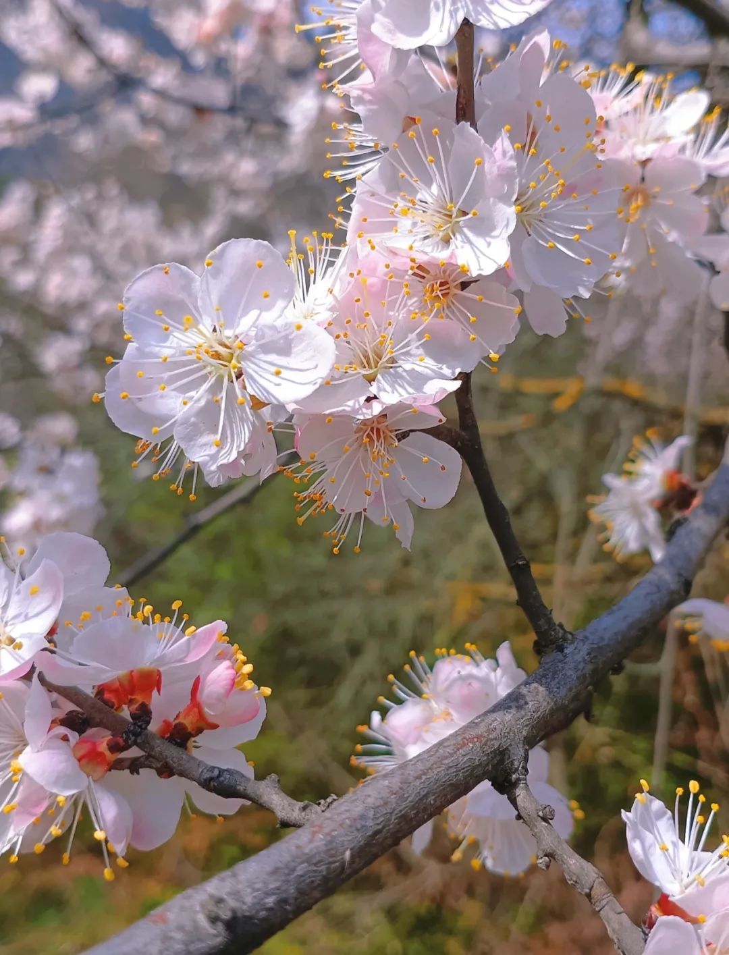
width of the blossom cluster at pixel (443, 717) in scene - 33 mm
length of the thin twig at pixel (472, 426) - 70 mm
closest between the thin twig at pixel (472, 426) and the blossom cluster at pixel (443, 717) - the thin twig
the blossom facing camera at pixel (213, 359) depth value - 113 mm
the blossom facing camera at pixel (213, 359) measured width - 27 mm
